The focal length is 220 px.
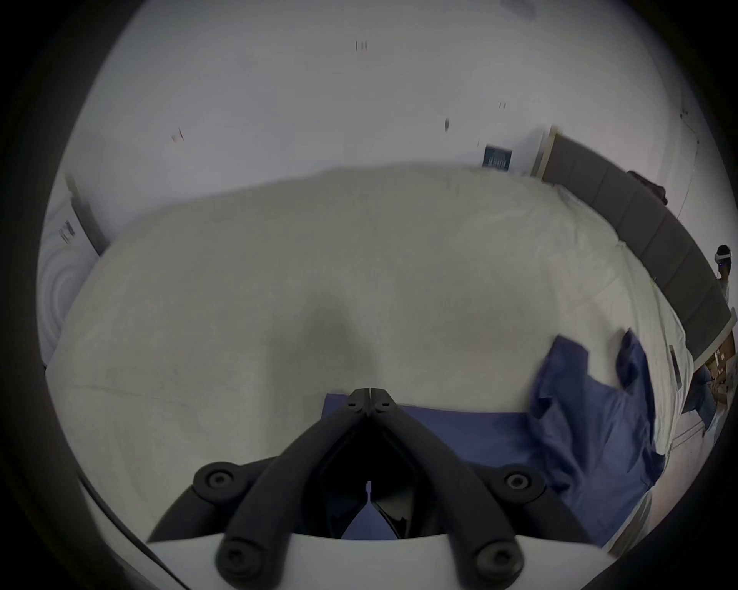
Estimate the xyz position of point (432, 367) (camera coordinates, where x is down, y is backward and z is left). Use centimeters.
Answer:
(7.7, -22.1, -6.7)

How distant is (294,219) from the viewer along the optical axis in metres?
0.39

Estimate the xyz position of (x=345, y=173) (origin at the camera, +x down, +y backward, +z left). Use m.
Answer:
(-0.351, -0.558, 0.069)

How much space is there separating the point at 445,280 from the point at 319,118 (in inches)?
26.28

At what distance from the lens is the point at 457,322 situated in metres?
0.26

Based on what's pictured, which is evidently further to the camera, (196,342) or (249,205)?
(249,205)

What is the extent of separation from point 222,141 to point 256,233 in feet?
1.64

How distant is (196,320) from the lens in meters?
0.24

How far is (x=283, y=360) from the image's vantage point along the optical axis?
21.8cm

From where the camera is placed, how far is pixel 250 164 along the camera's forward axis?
59.4cm

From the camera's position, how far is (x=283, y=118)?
1.672ft

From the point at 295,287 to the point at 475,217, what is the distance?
38.7cm

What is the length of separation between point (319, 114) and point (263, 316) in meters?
0.68

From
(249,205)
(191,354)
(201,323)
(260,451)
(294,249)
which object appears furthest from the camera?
(249,205)

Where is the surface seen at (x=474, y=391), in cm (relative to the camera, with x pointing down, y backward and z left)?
(10.3, -20.3, -11.3)

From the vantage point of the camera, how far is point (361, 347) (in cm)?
23.3

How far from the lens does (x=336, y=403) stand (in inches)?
7.59

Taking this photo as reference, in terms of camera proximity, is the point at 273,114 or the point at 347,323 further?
the point at 273,114

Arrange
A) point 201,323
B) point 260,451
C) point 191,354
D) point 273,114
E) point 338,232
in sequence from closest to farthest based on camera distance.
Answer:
point 260,451
point 191,354
point 201,323
point 338,232
point 273,114

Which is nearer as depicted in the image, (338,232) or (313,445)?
(313,445)

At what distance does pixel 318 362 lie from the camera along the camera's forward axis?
0.720 feet

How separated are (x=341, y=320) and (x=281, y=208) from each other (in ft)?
1.07
